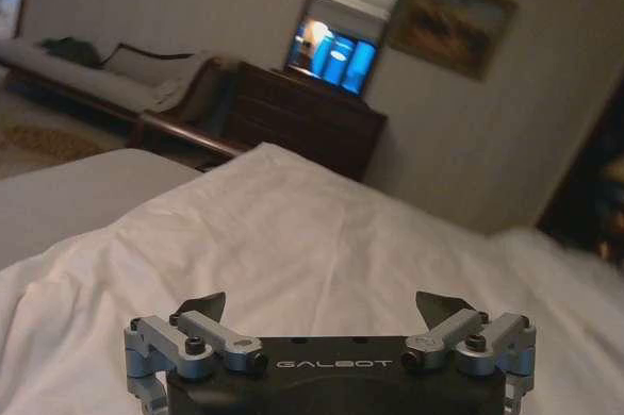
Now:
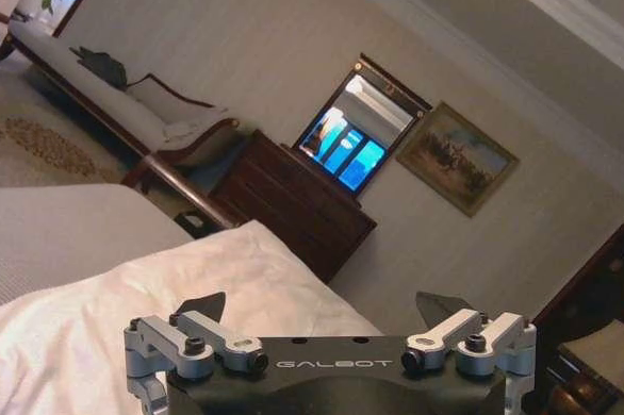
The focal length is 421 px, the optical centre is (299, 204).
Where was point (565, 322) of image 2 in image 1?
[604, 155]
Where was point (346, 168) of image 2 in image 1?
[346, 75]
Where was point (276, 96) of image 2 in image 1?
[249, 22]
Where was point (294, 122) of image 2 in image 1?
[276, 44]
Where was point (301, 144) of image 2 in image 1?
[290, 63]
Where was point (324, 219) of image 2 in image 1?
[335, 129]
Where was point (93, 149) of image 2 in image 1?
[94, 134]
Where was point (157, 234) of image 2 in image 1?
[175, 181]
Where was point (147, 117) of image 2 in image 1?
[133, 86]
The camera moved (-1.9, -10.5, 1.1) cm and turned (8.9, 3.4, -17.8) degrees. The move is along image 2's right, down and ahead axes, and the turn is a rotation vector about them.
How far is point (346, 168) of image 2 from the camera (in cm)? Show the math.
Match in image 1: (346, 75)
Lens distortion: small
Corrected for the turn = (346, 75) rotated by (-8.9, -3.4, 17.8) degrees = (346, 159)
Disparity in y = 159 - 168 = -9 px, too small to triangulate
Depth ≈ 354.8 cm
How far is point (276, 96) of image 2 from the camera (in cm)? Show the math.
Match in image 1: (249, 22)
Lens distortion: small
Corrected for the turn = (249, 22) rotated by (-8.9, -3.4, 17.8) degrees = (273, 84)
Disparity in y = 84 - 96 = -12 px
Pixels from centre = 84 - 204 = -120 px
Depth = (focal length * move down - pixels from centre * move ahead) / disparity = (421 * (-10.5) - (-120) * 1.1) / (-12) = (-4420.5 - (-132)) / (-12) = -4288.5 / (-12) = 357.4 cm
